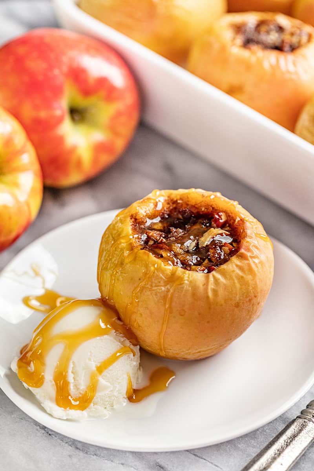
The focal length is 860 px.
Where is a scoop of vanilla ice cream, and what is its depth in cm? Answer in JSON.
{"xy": [86, 366], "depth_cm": 36.8}
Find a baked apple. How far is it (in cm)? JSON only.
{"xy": [185, 271], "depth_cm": 36.3}
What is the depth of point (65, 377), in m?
0.366
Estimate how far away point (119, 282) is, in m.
0.373
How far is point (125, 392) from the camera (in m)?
0.373
